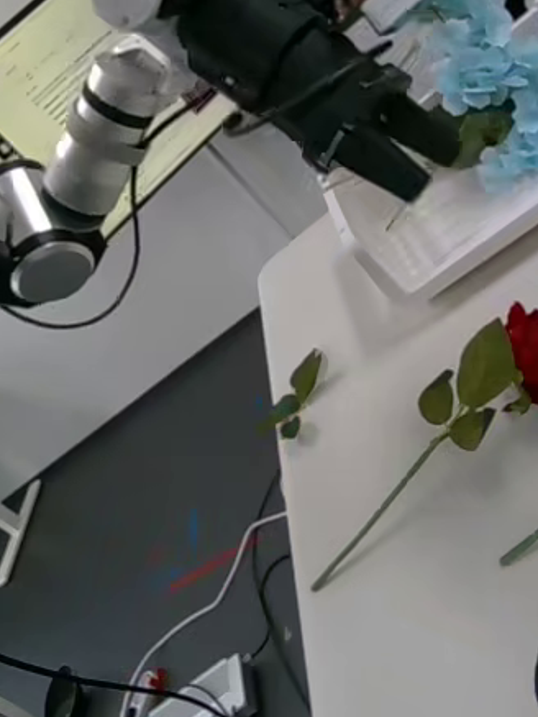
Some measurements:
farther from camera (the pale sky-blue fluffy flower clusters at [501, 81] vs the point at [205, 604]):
the point at [205, 604]
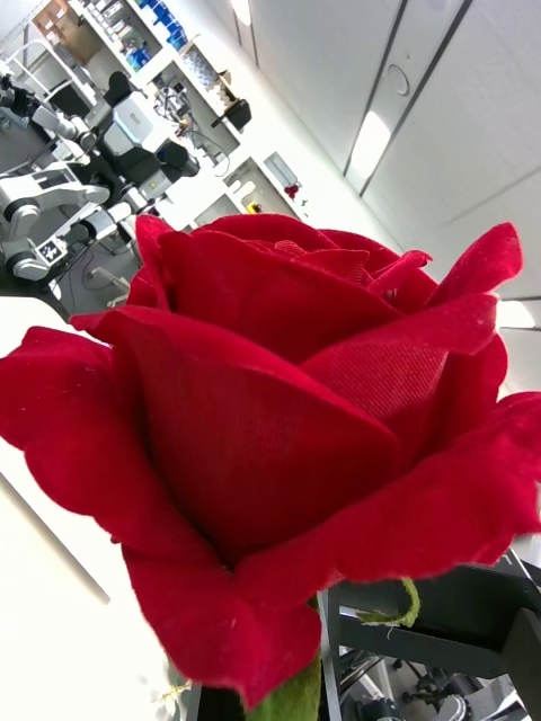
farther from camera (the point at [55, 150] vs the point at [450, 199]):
the point at [55, 150]
